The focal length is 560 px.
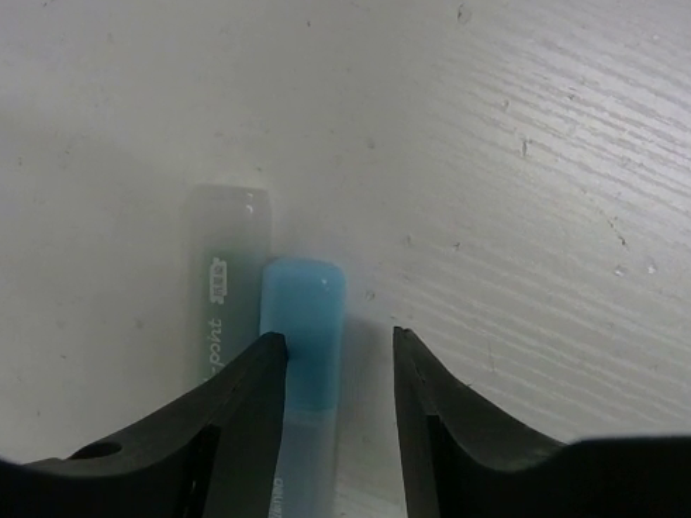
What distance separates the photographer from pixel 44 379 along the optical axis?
0.181m

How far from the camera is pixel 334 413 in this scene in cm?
16.0

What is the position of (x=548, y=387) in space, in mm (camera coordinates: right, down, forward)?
(60, 38, 162)

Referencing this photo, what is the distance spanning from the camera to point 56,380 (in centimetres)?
18.1

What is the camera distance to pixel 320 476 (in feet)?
0.532

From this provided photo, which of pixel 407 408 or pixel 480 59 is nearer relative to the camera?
pixel 407 408

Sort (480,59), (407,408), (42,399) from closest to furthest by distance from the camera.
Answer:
(407,408), (480,59), (42,399)

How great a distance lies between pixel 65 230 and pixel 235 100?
0.068 metres

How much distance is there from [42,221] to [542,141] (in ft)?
0.504

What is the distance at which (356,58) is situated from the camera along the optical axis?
0.160 metres

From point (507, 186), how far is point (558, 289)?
0.033 m

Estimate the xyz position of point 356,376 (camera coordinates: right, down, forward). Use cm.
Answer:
(0.4, 3.6, 16.9)

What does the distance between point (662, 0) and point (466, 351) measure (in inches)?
4.36

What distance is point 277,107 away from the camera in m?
0.164

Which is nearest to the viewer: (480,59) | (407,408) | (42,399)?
(407,408)

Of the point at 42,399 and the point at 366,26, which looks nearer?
the point at 366,26

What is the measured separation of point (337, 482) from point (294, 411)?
0.032 meters

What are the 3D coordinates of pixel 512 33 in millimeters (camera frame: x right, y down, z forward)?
(47, -63, 155)

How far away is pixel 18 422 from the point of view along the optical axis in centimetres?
18.4

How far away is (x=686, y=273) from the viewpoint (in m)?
0.155

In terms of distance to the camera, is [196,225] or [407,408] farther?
[196,225]

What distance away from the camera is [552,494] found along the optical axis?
0.035 m

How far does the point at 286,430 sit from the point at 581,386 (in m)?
0.087
